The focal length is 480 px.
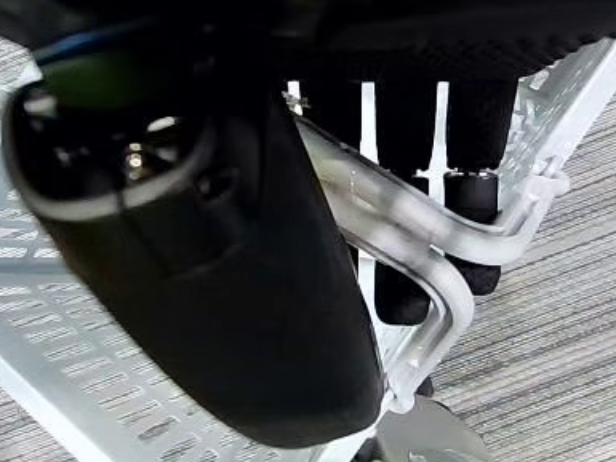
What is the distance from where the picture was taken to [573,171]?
58.6 cm

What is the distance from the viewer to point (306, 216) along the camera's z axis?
0.062 metres

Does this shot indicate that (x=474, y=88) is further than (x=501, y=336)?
No

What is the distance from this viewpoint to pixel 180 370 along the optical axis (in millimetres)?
73

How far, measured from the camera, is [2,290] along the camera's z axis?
1.059 feet

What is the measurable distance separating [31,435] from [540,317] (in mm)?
653

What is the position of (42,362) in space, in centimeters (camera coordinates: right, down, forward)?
(-15.2, 7.6, 30.3)

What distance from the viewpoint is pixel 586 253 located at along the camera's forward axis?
568mm

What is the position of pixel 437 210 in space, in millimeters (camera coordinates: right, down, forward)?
(28, -5, 102)

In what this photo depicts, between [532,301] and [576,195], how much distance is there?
0.488 feet

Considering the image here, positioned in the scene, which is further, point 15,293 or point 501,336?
point 501,336

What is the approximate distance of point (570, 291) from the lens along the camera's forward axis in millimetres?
565

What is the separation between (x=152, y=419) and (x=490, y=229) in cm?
26.1

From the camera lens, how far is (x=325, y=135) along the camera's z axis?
0.339 feet

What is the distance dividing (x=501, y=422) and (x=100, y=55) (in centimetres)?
61.7

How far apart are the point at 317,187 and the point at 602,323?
2.032ft

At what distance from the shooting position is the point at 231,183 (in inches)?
2.14

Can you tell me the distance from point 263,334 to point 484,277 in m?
0.074

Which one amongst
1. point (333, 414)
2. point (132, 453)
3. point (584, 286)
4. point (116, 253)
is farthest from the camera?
point (584, 286)

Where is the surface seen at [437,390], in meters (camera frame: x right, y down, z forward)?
(0.159, 0.196, 0.574)

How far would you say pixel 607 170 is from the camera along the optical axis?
1.899 ft

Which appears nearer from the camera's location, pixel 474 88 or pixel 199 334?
pixel 199 334

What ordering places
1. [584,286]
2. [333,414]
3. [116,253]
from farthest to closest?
[584,286] → [333,414] → [116,253]
